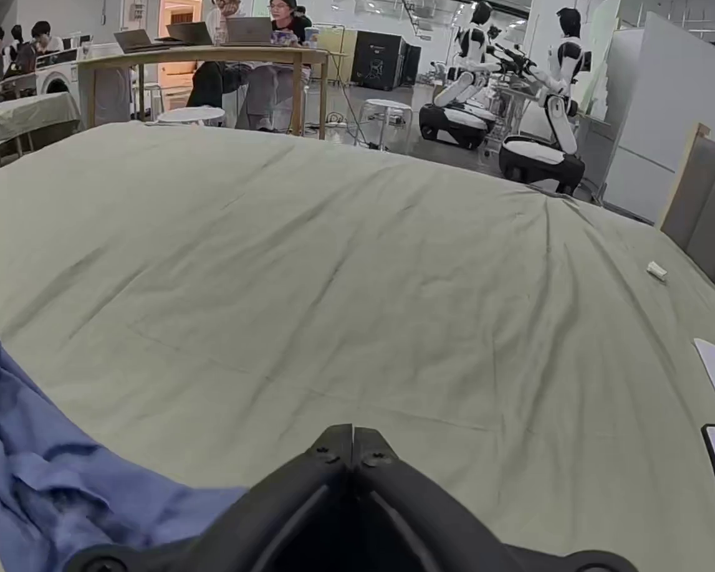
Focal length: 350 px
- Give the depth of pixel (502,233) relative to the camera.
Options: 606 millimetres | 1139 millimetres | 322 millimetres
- 606 millimetres
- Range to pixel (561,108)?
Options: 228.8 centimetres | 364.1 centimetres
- 228.8 centimetres
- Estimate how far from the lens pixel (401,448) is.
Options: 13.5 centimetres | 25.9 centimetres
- 25.9 centimetres
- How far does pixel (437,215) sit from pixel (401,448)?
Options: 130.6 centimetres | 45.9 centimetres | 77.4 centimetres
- 45.9 centimetres
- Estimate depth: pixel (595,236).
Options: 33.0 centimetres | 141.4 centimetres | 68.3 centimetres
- 68.3 centimetres
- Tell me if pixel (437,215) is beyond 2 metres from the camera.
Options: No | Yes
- No
